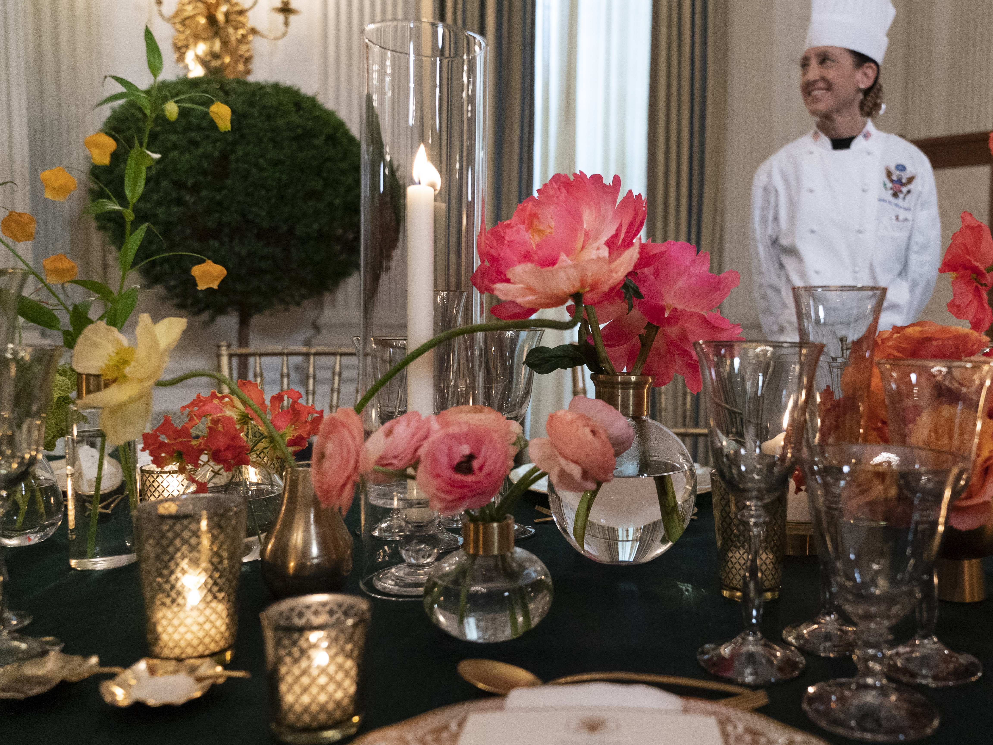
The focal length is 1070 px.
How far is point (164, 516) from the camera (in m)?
0.589
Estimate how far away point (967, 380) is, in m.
0.582
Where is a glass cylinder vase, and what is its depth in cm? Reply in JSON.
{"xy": [419, 186], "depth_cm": 70.7}
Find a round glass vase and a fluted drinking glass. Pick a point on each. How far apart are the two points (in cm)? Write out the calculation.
Round glass vase: pixel (633, 487), depth ~ 73.0 cm
Fluted drinking glass: pixel (755, 475), depth ~ 61.2 cm
Offset in the image plane ~ 7.2 cm
Depth offset = 73.0 - 61.2 = 11.8 cm
Total distance = sqrt(offset in the image plane**2 + depth offset**2) = sqrt(7.2**2 + 11.8**2) = 13.8 cm
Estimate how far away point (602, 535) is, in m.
0.751
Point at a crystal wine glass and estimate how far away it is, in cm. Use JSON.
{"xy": [838, 418], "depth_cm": 67.4}
